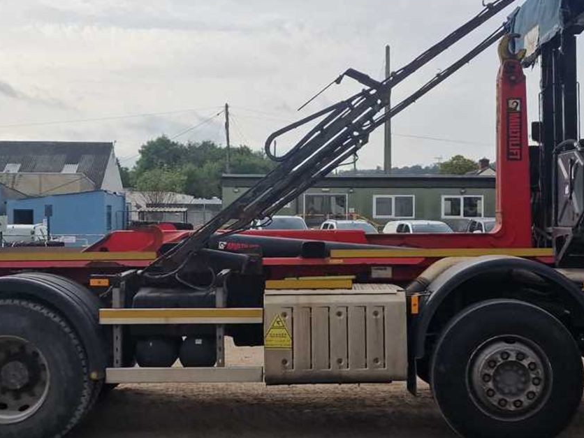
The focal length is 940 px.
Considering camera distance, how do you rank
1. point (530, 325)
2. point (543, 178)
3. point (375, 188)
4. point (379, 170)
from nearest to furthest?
1. point (530, 325)
2. point (543, 178)
3. point (375, 188)
4. point (379, 170)

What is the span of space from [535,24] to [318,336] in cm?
319

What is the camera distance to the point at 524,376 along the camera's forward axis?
6.37 m

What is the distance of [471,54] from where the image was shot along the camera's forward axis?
24.9 ft

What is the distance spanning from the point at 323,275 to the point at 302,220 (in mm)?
2622

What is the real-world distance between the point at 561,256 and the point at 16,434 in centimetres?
419

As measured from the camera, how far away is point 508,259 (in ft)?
21.4

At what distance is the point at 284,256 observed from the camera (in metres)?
7.26

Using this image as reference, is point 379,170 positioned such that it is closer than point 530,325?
No

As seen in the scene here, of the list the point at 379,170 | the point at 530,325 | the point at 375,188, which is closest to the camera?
the point at 530,325

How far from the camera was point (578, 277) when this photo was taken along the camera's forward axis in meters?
6.72

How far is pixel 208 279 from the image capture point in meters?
7.18

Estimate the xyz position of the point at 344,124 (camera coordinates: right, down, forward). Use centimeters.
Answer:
(41, -73, 728)

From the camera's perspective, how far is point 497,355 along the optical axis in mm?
6359

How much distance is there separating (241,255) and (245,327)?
1.90 ft

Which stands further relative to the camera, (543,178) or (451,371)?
(543,178)

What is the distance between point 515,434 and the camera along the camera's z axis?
639 cm

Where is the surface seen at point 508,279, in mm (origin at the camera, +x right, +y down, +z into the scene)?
(1565, 435, 6714)

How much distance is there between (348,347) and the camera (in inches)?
260

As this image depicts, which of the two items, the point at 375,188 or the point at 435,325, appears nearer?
the point at 435,325

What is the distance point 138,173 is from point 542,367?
72.7m

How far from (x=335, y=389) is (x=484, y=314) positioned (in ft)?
9.70

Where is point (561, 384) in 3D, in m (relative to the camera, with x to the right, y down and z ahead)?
(1.85, 1.14, 6.35)
